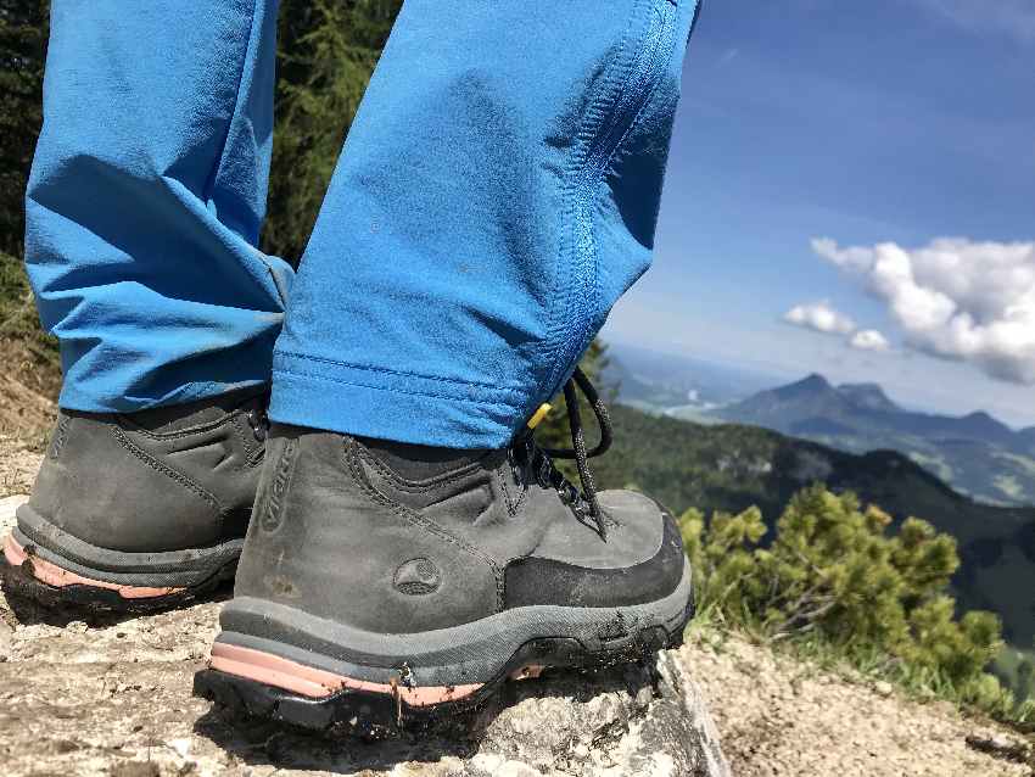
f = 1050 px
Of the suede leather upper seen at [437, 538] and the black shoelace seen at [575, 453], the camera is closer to the suede leather upper.
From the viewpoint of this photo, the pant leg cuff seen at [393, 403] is 562 mm away.
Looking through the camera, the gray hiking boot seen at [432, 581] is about 586 mm away.
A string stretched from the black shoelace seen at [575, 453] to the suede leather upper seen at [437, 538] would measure 150 mm.
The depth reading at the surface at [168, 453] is 651 mm.
